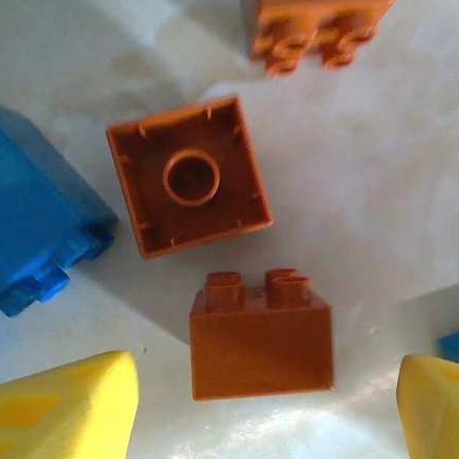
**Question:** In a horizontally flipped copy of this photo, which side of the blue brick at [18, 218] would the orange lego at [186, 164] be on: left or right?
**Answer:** Left

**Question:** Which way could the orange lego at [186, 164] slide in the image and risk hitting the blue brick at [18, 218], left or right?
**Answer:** Left

